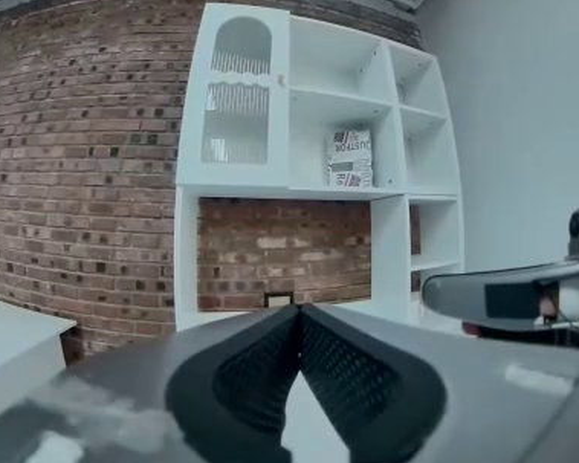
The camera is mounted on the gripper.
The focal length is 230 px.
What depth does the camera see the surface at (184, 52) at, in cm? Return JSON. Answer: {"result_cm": 78.5}
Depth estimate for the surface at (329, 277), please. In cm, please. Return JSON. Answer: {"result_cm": 97.0}
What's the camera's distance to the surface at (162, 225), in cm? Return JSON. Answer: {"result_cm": 82.3}
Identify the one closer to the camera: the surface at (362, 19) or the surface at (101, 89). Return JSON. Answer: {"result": "surface at (101, 89)"}
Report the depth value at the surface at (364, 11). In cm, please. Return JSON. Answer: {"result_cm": 97.8}
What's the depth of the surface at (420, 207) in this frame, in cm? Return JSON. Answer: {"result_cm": 96.4}
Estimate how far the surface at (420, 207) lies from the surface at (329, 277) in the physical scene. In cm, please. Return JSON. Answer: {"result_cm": 52.0}
